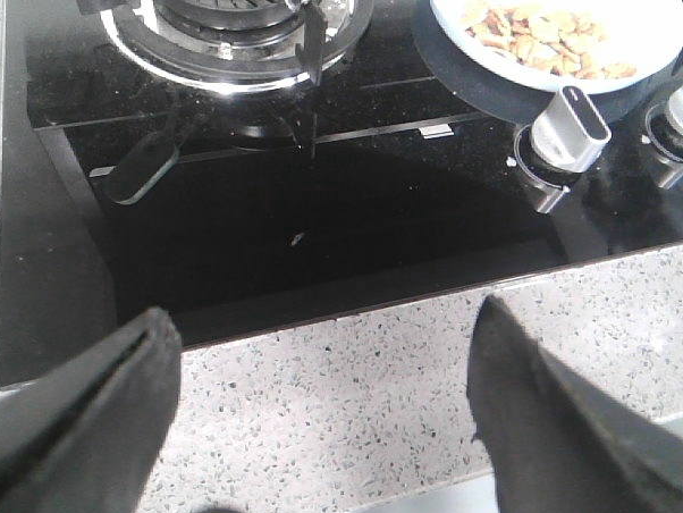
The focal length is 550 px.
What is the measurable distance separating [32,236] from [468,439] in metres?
0.235

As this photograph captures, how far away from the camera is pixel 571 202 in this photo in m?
0.326

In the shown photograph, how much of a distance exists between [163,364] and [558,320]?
0.239 meters

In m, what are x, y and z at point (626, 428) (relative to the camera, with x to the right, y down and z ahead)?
(0.037, 0.022, 0.075)

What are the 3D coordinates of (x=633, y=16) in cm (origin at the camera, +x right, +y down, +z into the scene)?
(20.8, -17.1, 39.2)

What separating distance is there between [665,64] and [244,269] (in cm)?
30.0

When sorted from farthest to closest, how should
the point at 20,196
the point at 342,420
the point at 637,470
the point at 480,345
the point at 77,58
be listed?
1. the point at 77,58
2. the point at 20,196
3. the point at 342,420
4. the point at 480,345
5. the point at 637,470

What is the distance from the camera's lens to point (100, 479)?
82 mm

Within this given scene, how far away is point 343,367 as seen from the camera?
0.885 ft

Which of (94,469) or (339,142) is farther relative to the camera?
(339,142)

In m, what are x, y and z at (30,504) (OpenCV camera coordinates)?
(-0.036, 0.029, 0.066)

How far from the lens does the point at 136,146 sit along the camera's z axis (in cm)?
31.6

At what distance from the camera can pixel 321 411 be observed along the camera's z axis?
26.0cm

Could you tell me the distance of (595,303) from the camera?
297 millimetres

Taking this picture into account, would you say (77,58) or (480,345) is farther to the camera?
(77,58)

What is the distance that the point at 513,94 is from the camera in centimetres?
36.5

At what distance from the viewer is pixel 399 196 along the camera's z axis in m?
0.317

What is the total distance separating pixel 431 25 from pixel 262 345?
261 millimetres

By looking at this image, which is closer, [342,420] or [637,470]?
[637,470]

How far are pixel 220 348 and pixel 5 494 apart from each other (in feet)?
0.686

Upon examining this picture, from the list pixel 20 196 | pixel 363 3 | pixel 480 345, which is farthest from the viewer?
pixel 363 3

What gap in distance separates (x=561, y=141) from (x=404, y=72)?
11.2cm

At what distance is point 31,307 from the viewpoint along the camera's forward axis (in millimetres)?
266
